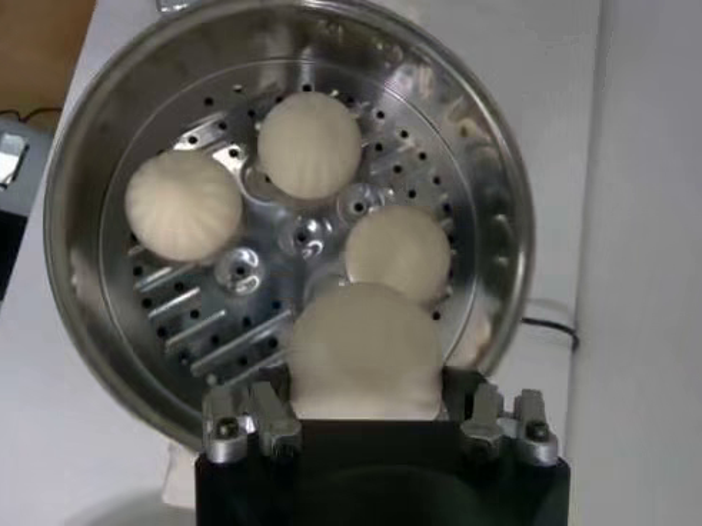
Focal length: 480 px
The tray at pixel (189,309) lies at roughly 33.2 cm from the camera.
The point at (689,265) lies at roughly 42.1 cm from the camera.
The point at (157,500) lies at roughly 44.2 cm from the camera.
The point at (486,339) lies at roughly 30.8 cm from the camera.
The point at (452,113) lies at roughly 34.8 cm from the camera.
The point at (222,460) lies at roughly 14.1 cm from the camera.
